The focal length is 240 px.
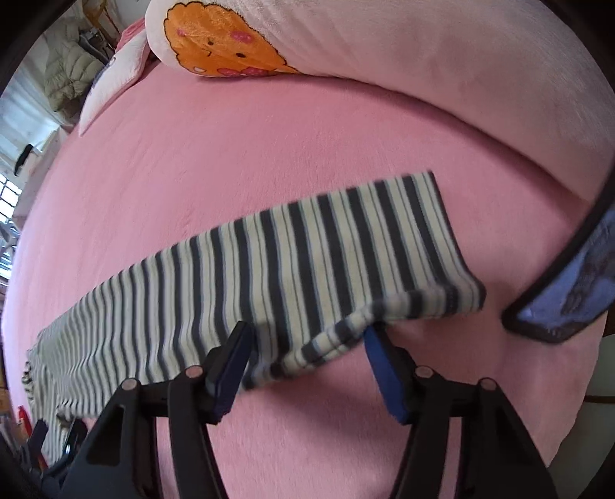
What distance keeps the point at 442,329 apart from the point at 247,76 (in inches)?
14.96

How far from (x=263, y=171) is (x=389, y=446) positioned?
0.700ft

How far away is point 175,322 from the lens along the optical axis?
14.3 centimetres

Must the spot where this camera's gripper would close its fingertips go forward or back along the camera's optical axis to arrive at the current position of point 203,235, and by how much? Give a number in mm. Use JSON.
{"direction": "forward", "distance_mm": 29}

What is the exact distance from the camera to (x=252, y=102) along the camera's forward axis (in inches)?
8.88

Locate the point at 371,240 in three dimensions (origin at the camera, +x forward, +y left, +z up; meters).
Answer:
(0.133, -0.037, 0.014)

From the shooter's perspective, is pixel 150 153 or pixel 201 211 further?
pixel 150 153

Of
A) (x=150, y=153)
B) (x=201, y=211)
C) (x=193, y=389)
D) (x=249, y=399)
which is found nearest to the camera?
(x=193, y=389)

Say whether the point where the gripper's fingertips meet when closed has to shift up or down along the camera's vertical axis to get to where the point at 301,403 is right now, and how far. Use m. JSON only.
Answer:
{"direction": "down", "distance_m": 0.043}

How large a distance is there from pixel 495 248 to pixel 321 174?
0.441 ft

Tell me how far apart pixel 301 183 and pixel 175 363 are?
15.7 cm

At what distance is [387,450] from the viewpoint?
0.097m

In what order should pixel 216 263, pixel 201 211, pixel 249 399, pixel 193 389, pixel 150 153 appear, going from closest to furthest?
pixel 193 389, pixel 249 399, pixel 216 263, pixel 201 211, pixel 150 153

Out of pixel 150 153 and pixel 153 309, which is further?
pixel 150 153

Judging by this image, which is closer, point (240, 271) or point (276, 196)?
point (240, 271)

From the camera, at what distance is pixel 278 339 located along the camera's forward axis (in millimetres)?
127

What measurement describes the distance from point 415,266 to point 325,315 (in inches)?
2.26

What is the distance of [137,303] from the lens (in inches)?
6.20

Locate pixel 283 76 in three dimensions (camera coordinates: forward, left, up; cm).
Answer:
(23.6, 3.2, 24.6)

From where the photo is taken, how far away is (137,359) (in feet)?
0.468

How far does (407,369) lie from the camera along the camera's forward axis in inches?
2.83

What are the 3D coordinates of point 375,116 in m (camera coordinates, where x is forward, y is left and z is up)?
(0.175, -0.061, 0.131)

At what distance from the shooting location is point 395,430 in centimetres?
10.1

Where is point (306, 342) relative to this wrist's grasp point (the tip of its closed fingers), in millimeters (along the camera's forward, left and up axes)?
(-6, 2, -7)

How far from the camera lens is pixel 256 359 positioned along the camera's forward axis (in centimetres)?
12.6

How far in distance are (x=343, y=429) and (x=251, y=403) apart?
0.057 m

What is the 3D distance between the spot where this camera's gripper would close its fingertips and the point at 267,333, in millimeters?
24
